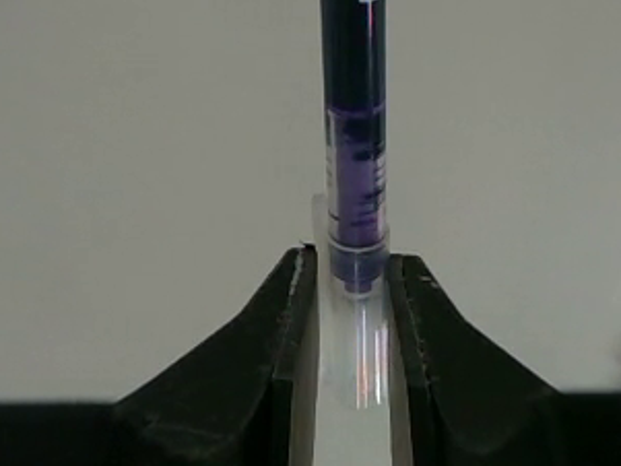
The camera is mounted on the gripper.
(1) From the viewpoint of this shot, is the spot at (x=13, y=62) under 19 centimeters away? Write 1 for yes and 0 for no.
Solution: 0
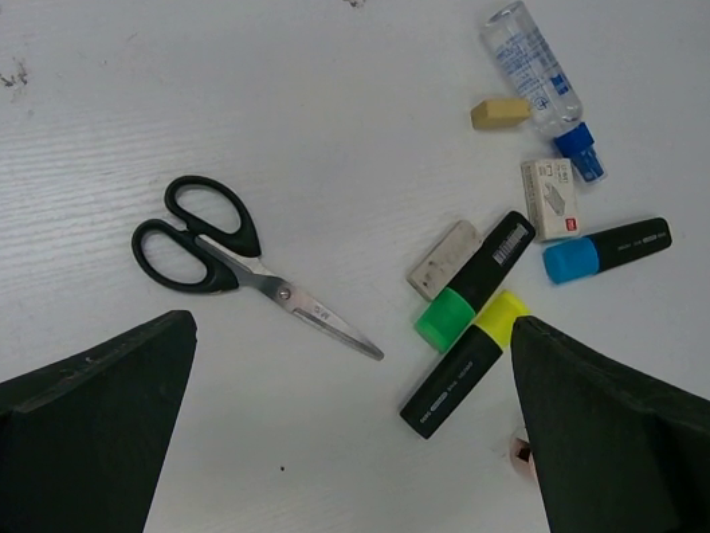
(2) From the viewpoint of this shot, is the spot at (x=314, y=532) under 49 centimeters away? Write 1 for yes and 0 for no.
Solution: 1
